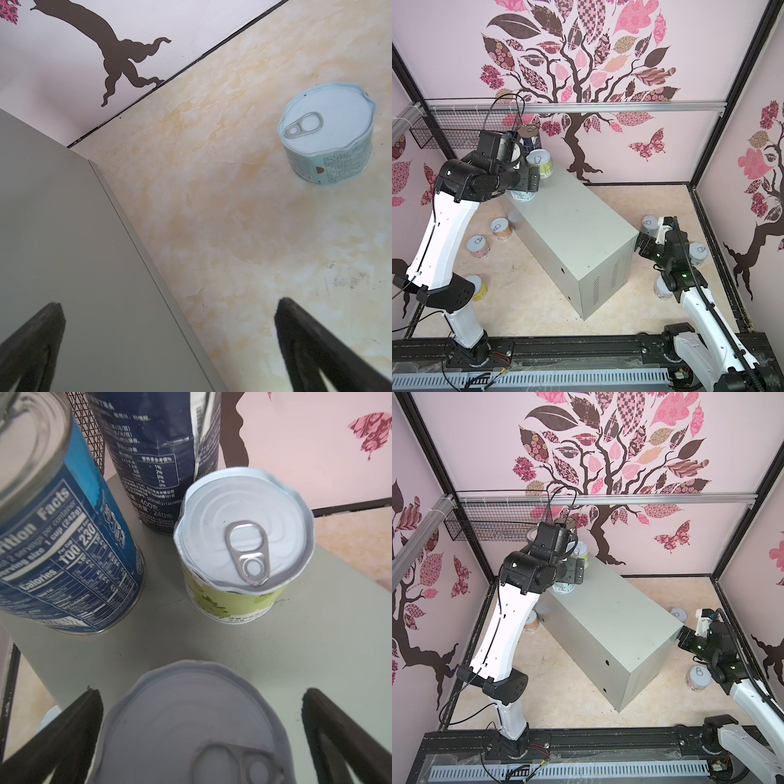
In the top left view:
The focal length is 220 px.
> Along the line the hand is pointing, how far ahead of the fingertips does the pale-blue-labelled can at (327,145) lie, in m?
0.123
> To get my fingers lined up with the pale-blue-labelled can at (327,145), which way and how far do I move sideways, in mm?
right by 142
